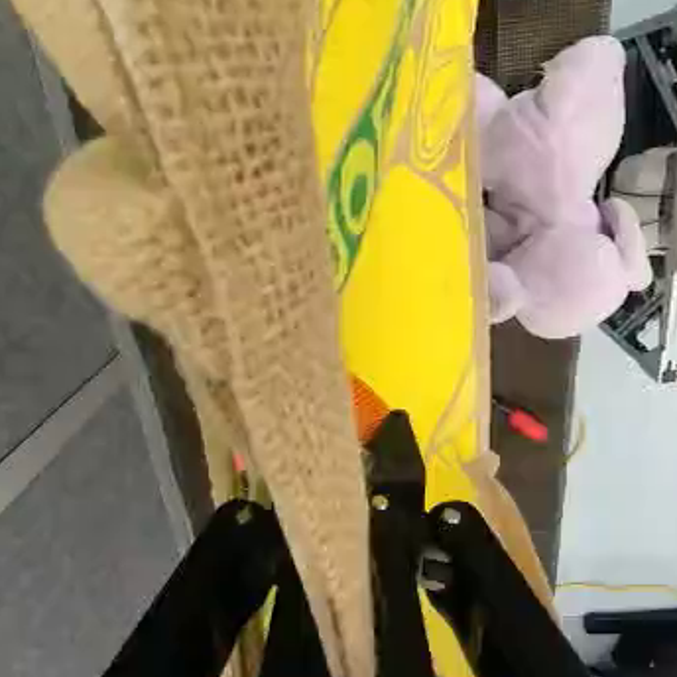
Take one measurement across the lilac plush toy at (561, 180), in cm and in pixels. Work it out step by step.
Real span ≈ 27.3 cm
Opposite edges: (553, 60), (573, 333)
Apparent span = √((573 - 553)² + (333 - 60)²) = 274 px
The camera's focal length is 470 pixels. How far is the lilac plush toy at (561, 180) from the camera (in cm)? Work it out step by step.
Depth = focal length × real span / apparent span = 470 × 27.3 / 274 = 46.8 cm
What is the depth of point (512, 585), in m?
0.105
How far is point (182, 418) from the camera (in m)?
0.718
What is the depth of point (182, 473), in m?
0.763
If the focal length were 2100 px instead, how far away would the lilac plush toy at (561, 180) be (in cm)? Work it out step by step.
Depth = focal length × real span / apparent span = 2100 × 27.3 / 274 = 209.2 cm
